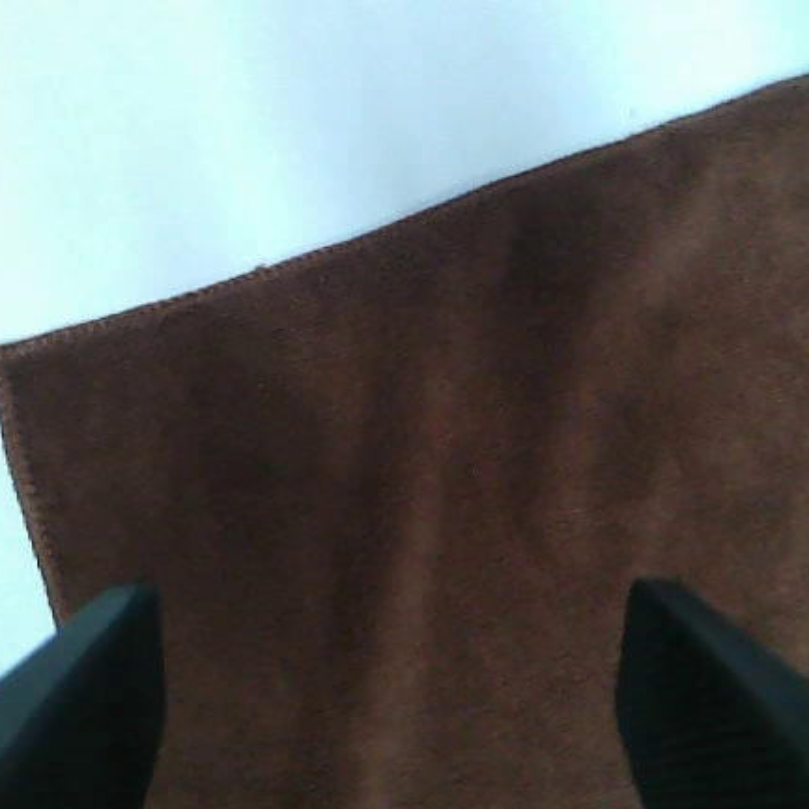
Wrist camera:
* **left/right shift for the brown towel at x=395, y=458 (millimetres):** 3 right
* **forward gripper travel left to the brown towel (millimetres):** 108
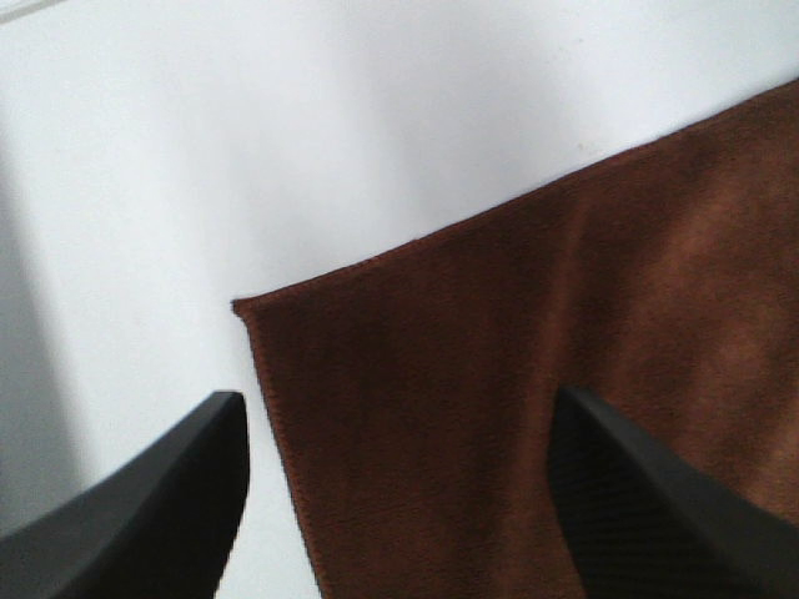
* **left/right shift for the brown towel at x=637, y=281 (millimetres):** 88 right
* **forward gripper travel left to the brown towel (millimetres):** 105
